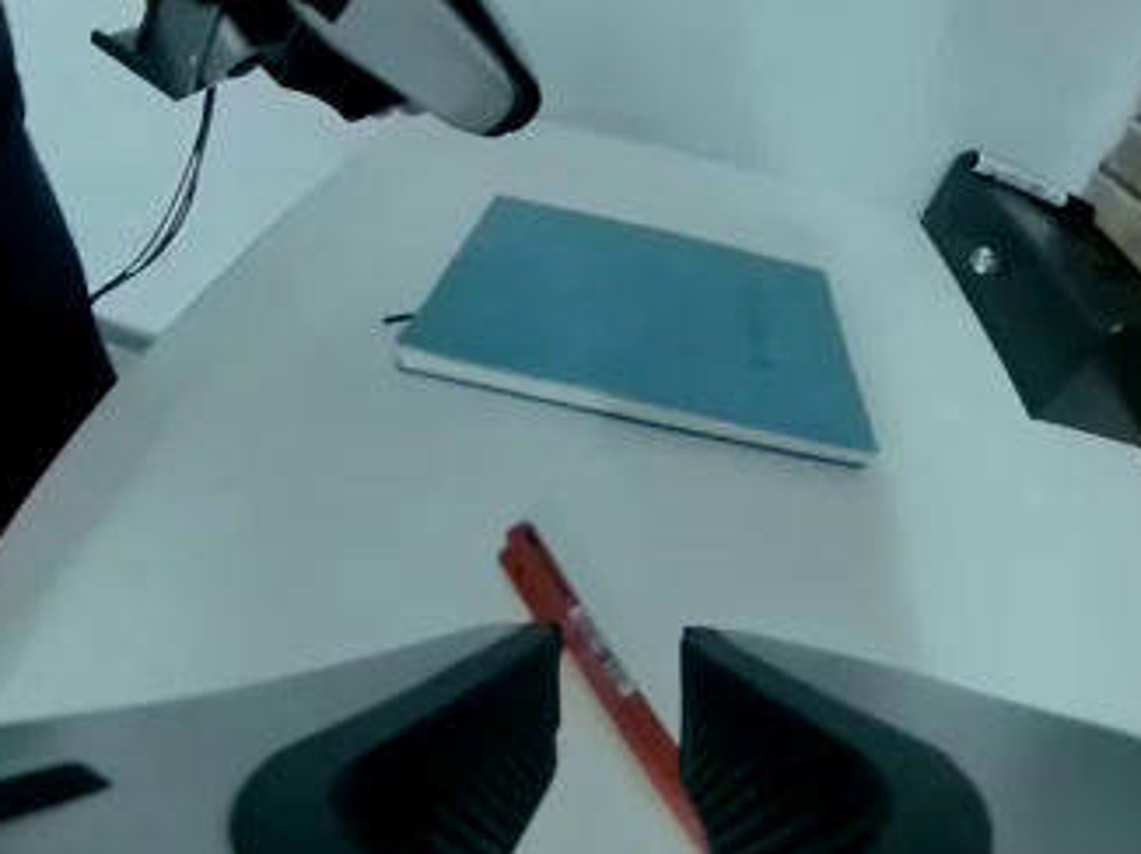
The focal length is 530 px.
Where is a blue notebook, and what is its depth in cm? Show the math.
Position in the image: (565, 309)
Opposite edges: (441, 280), (852, 369)
Size in pixels = sqrt((852 - 441)**2 + (369 - 280)**2) = 421 px
Real size ~ 20.9 cm
Distance from the camera = focal length * real size / size in pixels = 530 * 20.9 / 421 = 26.3 cm
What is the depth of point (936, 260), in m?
0.394
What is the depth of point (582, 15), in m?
0.391
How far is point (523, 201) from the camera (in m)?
0.313
